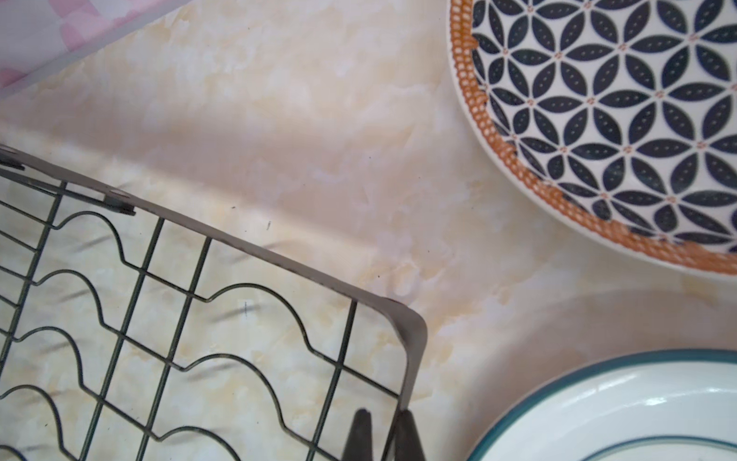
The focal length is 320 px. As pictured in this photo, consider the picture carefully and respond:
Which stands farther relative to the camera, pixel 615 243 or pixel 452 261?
pixel 452 261

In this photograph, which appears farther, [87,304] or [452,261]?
[87,304]

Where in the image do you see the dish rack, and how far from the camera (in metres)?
(272, 255), 0.188 metres

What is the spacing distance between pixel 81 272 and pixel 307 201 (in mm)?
176

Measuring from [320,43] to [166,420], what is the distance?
0.768 feet

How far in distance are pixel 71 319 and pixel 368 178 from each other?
226mm

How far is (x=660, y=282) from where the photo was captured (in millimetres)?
131

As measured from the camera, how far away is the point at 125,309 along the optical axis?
21.0 cm

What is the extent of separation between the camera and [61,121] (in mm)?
265

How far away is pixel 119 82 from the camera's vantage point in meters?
0.25

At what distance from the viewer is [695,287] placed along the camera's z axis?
0.416 ft

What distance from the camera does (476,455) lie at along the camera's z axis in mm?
118

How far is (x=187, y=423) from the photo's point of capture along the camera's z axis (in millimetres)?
182

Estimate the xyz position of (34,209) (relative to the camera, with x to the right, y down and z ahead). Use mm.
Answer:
(-257, -14, 253)

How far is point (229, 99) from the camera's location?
0.715ft

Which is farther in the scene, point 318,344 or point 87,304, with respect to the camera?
point 87,304

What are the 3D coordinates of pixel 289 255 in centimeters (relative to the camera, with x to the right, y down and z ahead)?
(-4.6, 1.4, 18.5)

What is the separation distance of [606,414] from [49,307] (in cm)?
34.0
